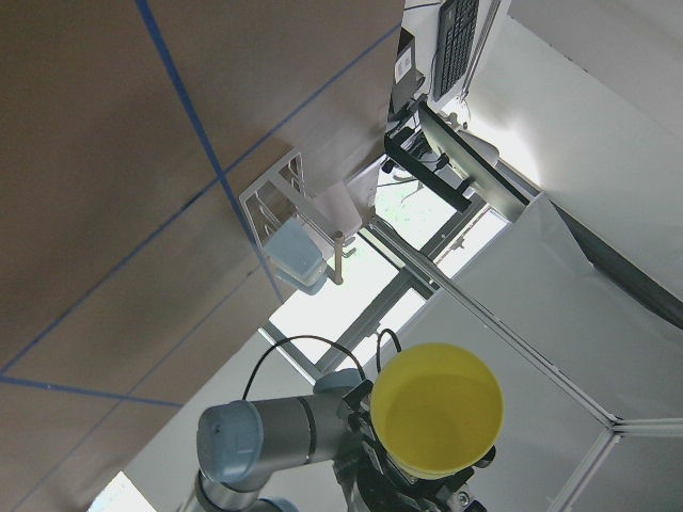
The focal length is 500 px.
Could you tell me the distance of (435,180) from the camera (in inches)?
51.70

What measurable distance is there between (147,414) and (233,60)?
96.5 centimetres

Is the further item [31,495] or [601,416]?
[601,416]

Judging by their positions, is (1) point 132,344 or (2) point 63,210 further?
(1) point 132,344

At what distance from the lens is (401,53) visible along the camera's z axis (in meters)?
1.00

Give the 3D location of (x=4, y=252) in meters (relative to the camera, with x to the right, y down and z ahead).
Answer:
(-0.347, -0.007, 0.509)

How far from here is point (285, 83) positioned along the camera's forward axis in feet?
2.26

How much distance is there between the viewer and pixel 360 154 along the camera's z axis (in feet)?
3.63

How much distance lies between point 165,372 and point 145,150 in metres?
0.69

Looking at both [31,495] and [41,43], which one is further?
[31,495]

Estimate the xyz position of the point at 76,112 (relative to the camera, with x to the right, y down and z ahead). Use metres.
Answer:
(-0.247, -0.136, 0.461)

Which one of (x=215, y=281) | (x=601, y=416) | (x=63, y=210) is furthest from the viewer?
(x=601, y=416)

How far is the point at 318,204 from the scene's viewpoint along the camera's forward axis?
2.729ft

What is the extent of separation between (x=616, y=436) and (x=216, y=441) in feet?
3.93

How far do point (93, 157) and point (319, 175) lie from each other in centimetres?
54.6

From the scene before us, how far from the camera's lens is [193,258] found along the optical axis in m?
0.84

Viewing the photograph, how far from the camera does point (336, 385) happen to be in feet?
2.23

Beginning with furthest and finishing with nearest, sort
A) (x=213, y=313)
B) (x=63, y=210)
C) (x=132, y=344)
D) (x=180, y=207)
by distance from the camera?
(x=213, y=313)
(x=132, y=344)
(x=180, y=207)
(x=63, y=210)

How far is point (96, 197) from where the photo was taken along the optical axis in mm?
560

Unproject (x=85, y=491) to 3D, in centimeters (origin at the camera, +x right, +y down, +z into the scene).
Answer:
(-64.5, 58.6, 124.5)

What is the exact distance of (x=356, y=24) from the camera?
0.72m

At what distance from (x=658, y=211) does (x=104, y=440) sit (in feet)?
8.26

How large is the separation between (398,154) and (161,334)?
2.488 ft
